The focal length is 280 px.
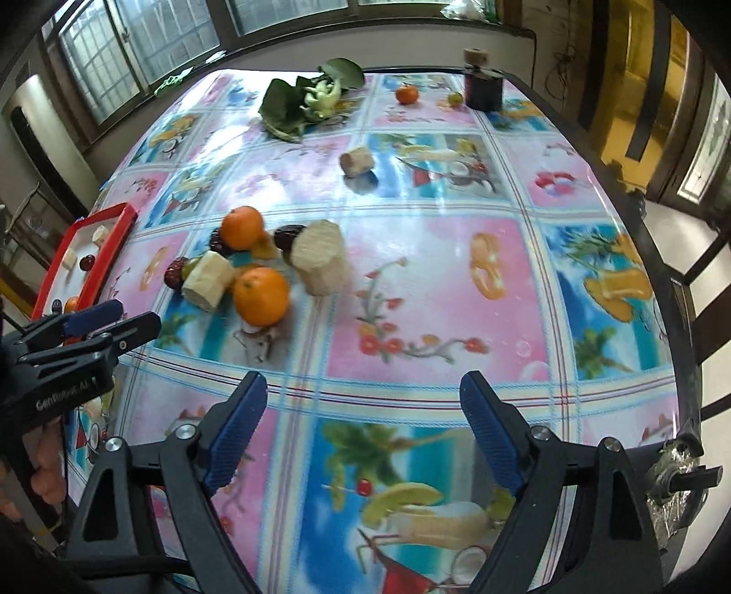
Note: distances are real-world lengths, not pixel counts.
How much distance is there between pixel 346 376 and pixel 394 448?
47mm

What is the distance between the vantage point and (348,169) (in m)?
0.23

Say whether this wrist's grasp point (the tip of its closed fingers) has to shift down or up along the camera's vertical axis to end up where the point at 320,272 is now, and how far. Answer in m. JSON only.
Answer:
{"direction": "up", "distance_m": 0.053}

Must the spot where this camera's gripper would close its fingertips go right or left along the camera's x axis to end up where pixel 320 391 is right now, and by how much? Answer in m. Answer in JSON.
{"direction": "left", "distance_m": 0.024}

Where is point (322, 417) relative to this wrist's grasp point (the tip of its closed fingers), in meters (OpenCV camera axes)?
(-0.022, 0.025, 0.010)

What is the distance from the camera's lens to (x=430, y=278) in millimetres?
172

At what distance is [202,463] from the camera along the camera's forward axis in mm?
59

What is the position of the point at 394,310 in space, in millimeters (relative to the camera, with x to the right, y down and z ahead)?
(19, 5, 165)

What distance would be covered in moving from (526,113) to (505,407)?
0.40m

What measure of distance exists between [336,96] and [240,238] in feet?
0.86

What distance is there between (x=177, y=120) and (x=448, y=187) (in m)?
0.51

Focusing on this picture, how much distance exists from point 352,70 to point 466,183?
1.115ft

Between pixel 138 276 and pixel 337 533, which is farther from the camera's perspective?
pixel 138 276

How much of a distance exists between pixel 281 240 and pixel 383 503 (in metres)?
0.18

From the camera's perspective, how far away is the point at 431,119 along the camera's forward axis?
0.29 meters

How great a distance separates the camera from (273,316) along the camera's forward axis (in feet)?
0.53

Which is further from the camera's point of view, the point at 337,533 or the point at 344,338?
the point at 344,338

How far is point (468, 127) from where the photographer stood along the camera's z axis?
0.27 meters

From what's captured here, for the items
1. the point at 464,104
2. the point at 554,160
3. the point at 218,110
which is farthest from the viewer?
the point at 218,110

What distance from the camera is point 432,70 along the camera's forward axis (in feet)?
1.37

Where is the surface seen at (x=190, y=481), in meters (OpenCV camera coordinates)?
(-0.042, 0.044, 0.049)

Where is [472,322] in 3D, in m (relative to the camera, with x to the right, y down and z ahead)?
(0.063, 0.012, 0.152)

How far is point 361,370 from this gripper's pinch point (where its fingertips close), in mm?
21

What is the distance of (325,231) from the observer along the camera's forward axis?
166mm

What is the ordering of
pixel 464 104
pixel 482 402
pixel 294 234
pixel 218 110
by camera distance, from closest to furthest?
pixel 482 402 → pixel 294 234 → pixel 464 104 → pixel 218 110

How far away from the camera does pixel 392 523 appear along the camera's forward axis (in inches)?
4.13

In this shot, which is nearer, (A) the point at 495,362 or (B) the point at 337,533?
(B) the point at 337,533
